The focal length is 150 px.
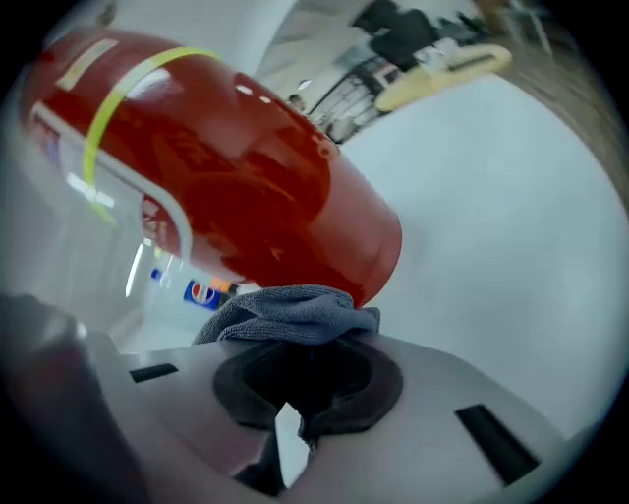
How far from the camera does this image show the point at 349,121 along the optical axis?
1917mm

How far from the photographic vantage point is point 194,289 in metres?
0.291
